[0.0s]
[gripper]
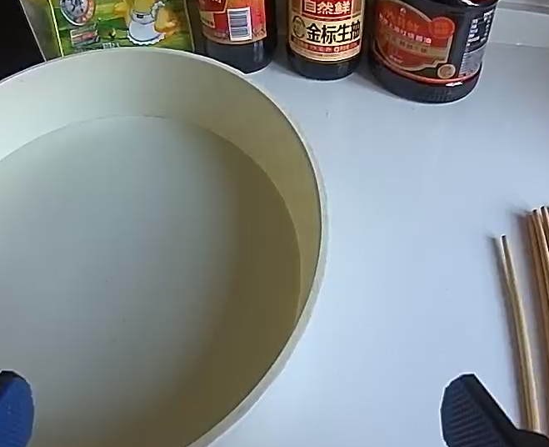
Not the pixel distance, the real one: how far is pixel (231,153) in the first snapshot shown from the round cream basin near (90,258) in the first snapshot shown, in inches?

4.7 in.

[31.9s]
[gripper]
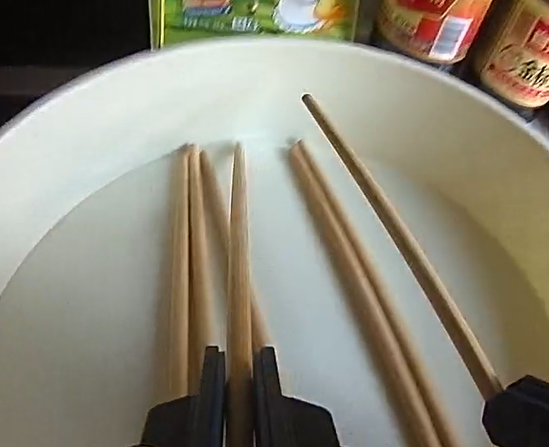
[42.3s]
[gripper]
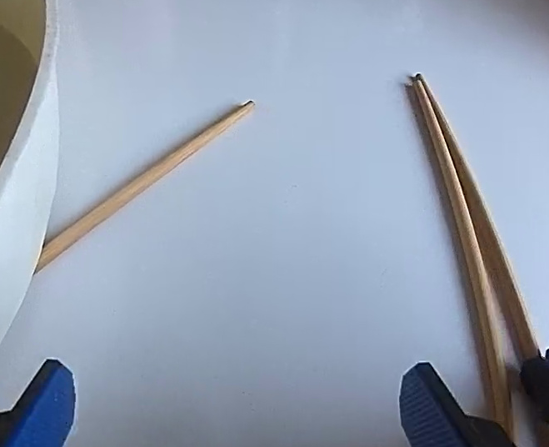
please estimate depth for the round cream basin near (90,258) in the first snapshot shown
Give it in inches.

11.9 in.

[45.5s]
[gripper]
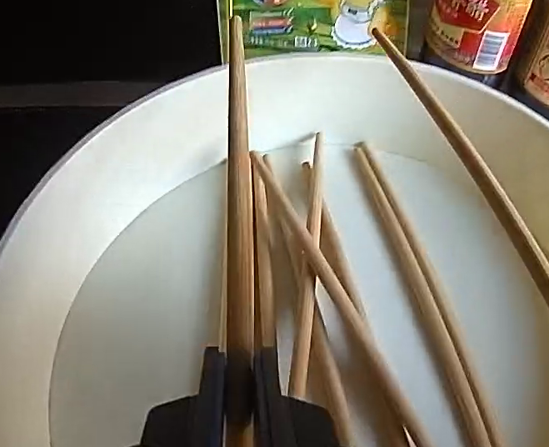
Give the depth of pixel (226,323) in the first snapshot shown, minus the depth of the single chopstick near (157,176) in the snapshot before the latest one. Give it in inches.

2.4 in.

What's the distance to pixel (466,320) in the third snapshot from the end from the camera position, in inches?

8.6 in.

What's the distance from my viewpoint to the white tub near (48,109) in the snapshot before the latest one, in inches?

5.5 in.

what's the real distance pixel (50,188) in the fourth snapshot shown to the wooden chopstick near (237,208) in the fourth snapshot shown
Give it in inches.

3.8 in.

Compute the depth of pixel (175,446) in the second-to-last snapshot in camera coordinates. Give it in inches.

6.5 in.

